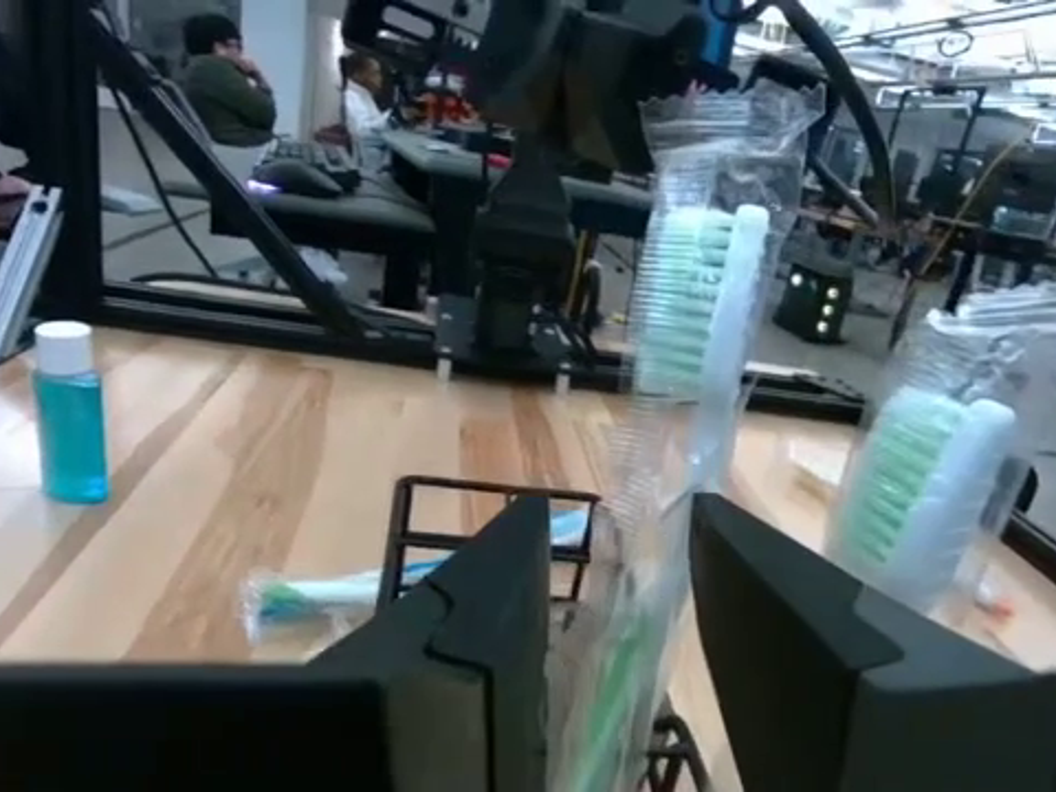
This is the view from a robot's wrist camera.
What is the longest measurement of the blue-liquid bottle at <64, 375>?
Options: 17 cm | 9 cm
9 cm
